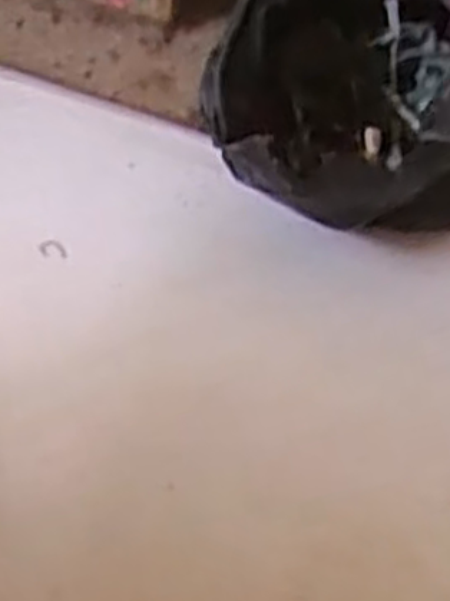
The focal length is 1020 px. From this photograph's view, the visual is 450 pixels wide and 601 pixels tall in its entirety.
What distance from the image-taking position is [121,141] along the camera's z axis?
538 millimetres

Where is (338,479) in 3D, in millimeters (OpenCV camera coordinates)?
(52, 82, 465)

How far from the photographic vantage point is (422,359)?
0.49 m

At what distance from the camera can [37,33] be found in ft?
1.97

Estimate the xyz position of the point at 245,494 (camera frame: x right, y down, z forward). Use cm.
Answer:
(1.0, 8.8, 46.1)

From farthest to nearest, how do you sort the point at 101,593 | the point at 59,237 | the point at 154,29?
1. the point at 154,29
2. the point at 59,237
3. the point at 101,593

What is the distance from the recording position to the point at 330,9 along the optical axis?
53.4cm

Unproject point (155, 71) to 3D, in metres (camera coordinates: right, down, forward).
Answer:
(-0.039, -0.131, 0.591)

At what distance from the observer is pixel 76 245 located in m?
0.51

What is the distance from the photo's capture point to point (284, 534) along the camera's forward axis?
17.85 inches

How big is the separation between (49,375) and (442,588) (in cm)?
20.6

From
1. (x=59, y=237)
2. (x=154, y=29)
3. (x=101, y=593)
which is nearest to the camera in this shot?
(x=101, y=593)

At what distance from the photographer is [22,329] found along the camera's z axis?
50.1cm

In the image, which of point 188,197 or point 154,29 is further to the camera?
point 154,29

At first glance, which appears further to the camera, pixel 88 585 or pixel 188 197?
pixel 188 197

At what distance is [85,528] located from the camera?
45.8 cm

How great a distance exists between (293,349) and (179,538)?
0.10m

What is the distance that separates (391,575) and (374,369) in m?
0.10

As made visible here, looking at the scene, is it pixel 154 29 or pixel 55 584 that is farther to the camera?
pixel 154 29

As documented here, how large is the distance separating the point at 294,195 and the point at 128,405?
0.410 ft

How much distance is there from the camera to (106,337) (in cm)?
49.4

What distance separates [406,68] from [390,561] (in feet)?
0.82
